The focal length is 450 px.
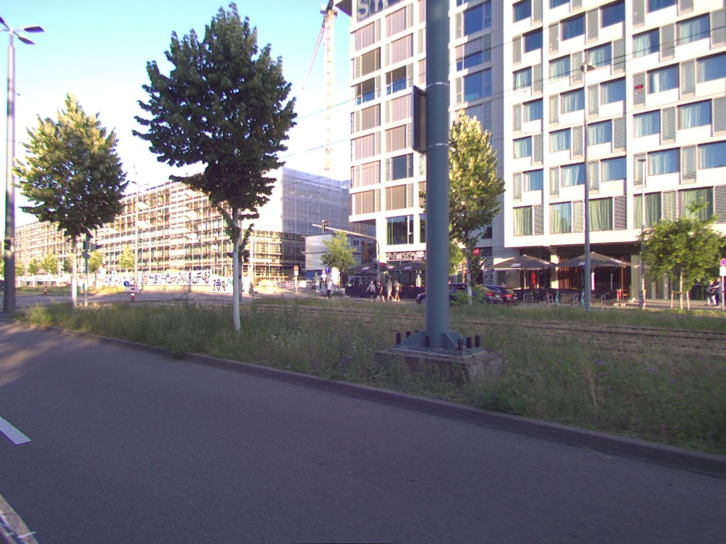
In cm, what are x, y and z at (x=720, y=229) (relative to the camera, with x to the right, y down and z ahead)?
(1850, -215, 2405)

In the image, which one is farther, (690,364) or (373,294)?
(373,294)

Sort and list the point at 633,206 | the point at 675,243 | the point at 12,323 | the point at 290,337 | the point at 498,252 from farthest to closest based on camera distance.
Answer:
the point at 498,252, the point at 633,206, the point at 675,243, the point at 12,323, the point at 290,337

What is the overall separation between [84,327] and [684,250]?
90.8ft

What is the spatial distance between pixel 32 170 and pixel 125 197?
9.80 ft

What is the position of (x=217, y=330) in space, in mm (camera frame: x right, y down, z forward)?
(-2891, 1123, 8896)

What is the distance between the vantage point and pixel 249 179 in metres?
9.15

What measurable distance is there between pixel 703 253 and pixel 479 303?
15008mm

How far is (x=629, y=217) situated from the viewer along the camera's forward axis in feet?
108

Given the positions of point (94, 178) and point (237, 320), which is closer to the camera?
point (237, 320)

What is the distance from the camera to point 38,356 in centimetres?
876

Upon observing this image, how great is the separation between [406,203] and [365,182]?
633 centimetres

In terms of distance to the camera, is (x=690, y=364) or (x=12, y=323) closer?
(x=690, y=364)

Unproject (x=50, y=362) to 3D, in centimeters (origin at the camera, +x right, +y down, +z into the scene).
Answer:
(-566, 161, 803)

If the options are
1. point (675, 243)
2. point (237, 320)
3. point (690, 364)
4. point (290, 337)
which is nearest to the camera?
point (690, 364)

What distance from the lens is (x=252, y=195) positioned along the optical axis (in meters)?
9.68

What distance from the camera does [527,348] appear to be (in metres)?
7.12

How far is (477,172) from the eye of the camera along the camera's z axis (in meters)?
18.1

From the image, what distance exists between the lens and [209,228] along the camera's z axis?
255 feet

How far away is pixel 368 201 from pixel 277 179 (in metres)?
41.2

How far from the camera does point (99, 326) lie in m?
11.3

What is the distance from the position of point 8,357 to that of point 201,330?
3656 millimetres

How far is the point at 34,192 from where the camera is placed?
15494 mm
